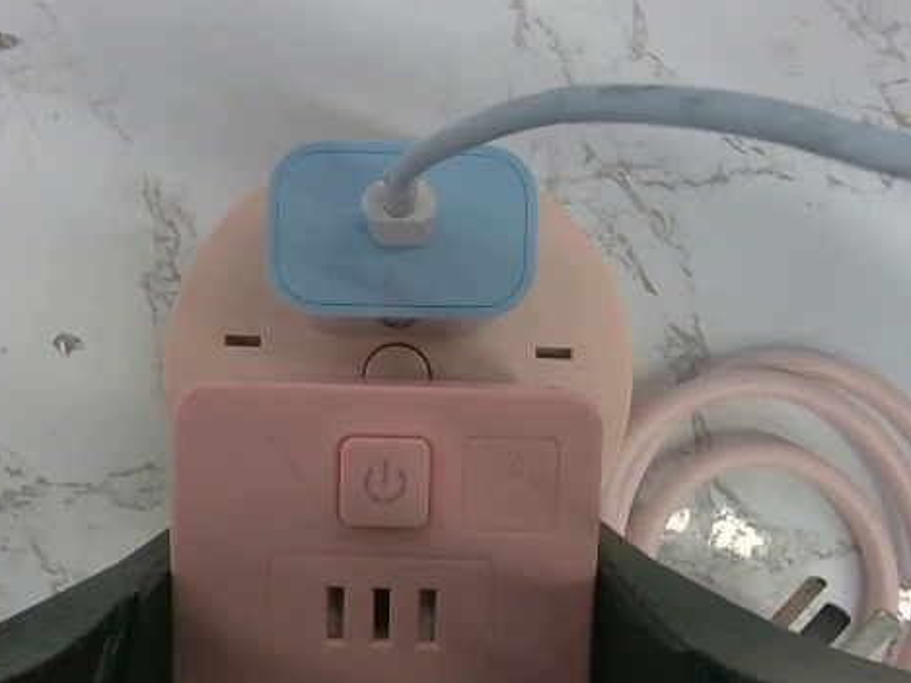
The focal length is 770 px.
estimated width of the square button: 12 mm
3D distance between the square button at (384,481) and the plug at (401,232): 39 mm
